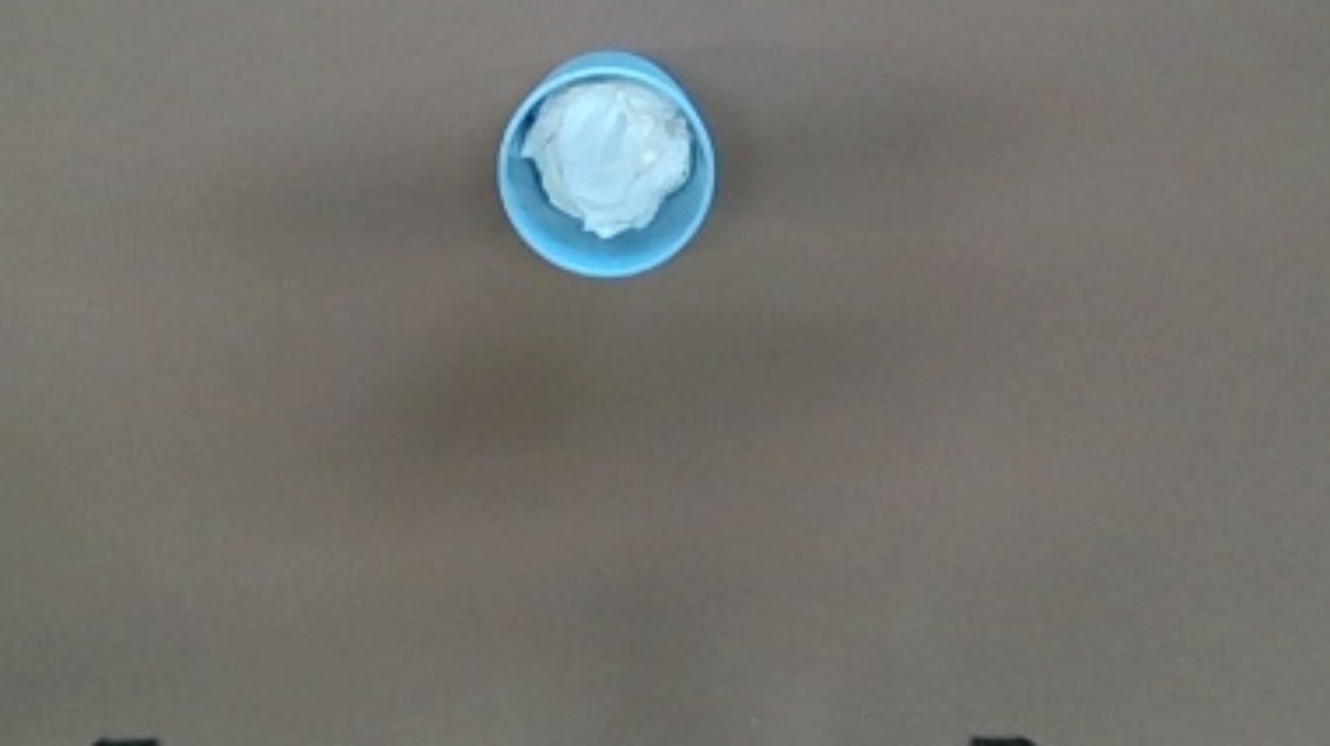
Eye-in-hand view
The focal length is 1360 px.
Looking at the blue cup at (638,250), how wide is it (m)? Return JSON.
Answer:
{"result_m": 0.089}
So how far away from us is the blue cup at (638,250) in this picture (m)? Return JSON.
Answer:
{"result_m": 0.526}
